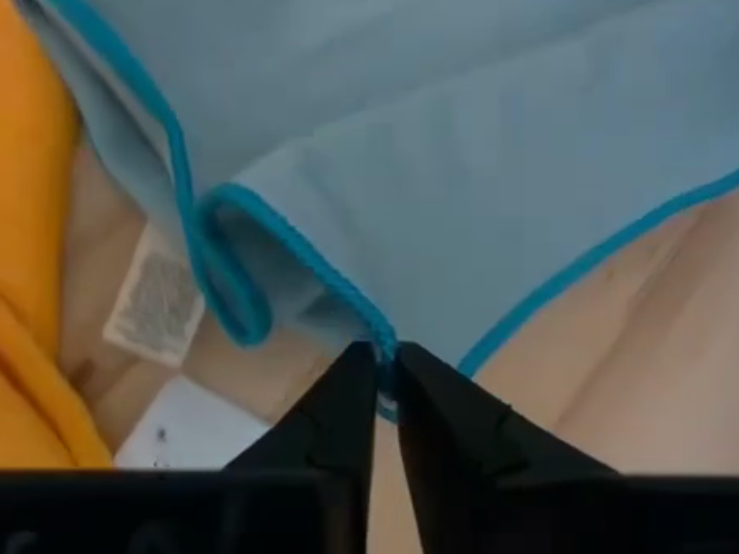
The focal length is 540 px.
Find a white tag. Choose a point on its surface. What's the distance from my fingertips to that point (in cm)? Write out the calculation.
Where the fingertips would meet: pixel (393, 374), depth ≈ 11.0 cm
White tag: pixel (159, 310), depth ≈ 16.1 cm
Forward = object depth − fingertip depth = 16.1 − 11.0 = 5.1 cm
Right of the fingertips ≈ -6.6 cm
Down from the fingertips ≈ -1.0 cm
Distance = √(forward² + right² + down²) = √(5.1² + (-6.6)² + (-1.0)²) = 8.4 cm
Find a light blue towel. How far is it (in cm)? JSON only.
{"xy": [400, 142], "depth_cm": 17.8}
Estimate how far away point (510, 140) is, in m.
0.192
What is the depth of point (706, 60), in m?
0.218
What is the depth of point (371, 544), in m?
0.189
